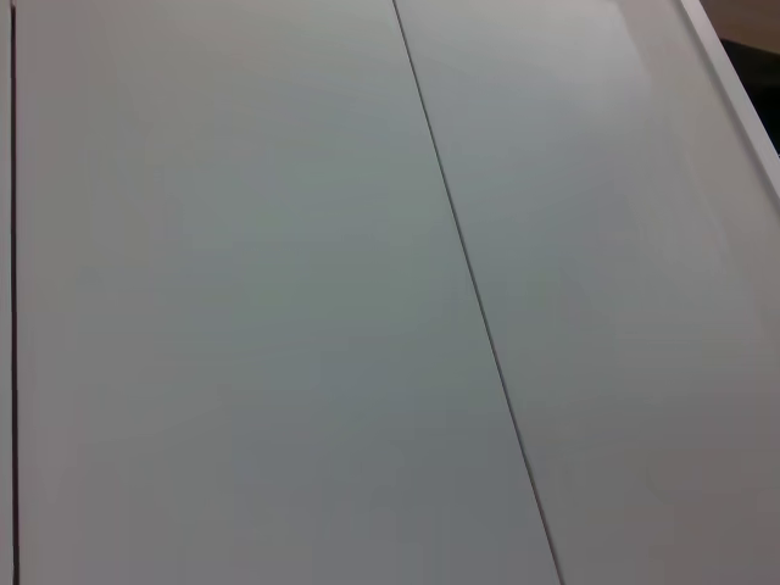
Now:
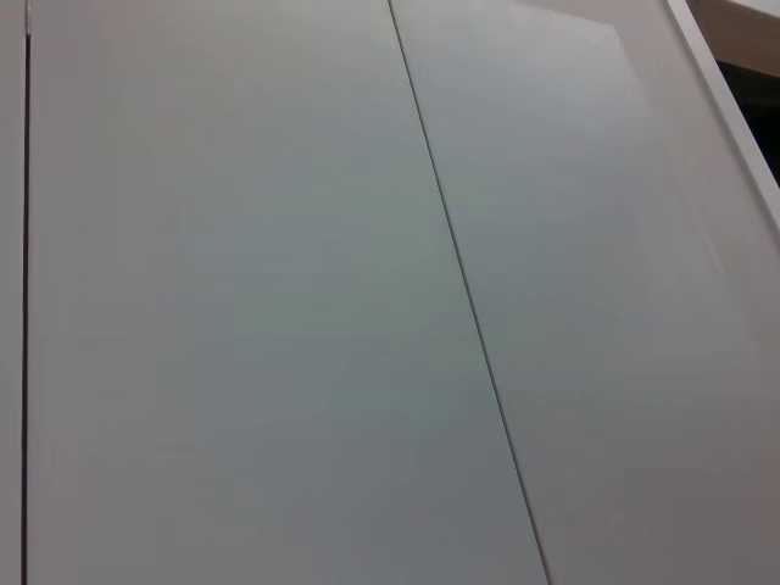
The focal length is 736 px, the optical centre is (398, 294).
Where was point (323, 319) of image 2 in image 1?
[325, 307]
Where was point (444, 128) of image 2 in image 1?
[445, 110]
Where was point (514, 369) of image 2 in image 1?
[521, 356]
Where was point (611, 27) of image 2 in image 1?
[613, 6]
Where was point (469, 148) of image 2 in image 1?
[472, 129]
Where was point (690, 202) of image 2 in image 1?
[696, 184]
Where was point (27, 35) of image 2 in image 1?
[15, 17]
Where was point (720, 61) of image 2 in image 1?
[722, 41]
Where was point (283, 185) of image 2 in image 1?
[281, 169]
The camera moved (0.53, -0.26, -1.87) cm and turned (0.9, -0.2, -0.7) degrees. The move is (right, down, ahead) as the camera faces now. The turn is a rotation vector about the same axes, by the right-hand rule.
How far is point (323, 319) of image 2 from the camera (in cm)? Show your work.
Match in image 1: (325, 307)
Lens distortion: small
Without the rotation = (325, 307) rotated by (-0.9, 0.2, 0.7) degrees = (327, 318)
Disparity in x = 327 - 323 = 4 px, too small to triangulate
Depth by eye ≈ 66.5 cm
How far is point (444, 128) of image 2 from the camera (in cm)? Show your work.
Match in image 1: (445, 110)
Lens distortion: small
Without the rotation = (445, 110) rotated by (-0.9, 0.2, 0.7) degrees = (450, 123)
Disparity in x = 450 - 444 = 6 px, too small to triangulate
Depth by eye ≈ 87.3 cm
